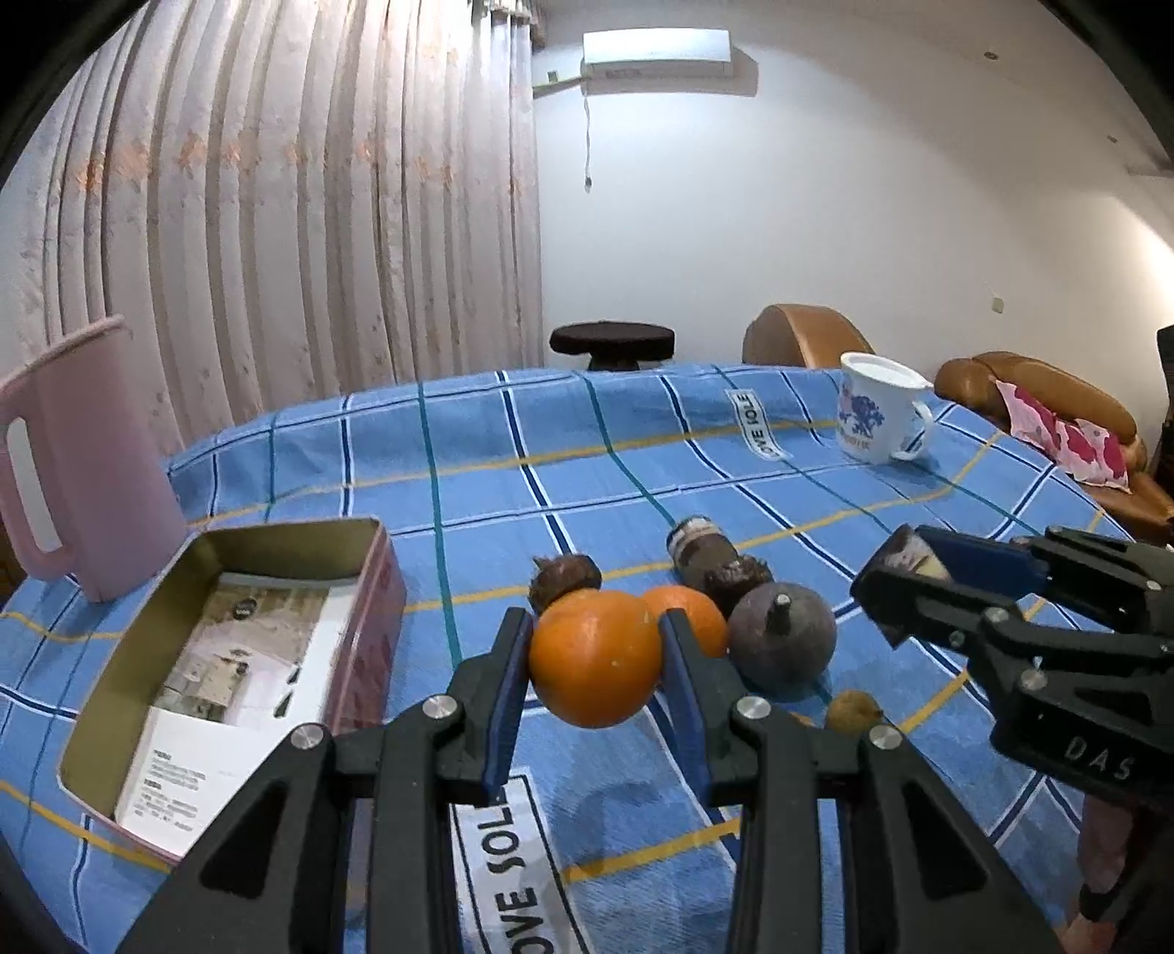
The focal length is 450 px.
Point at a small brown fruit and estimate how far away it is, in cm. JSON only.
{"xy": [566, 577], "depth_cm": 21.5}
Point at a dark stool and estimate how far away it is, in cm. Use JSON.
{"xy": [613, 342], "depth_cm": 200.1}
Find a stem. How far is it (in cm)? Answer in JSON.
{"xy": [783, 608], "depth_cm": 16.5}
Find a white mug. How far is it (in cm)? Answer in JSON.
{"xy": [877, 419], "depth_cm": 38.0}
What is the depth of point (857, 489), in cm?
35.2
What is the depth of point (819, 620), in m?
0.171
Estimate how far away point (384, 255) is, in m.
1.201
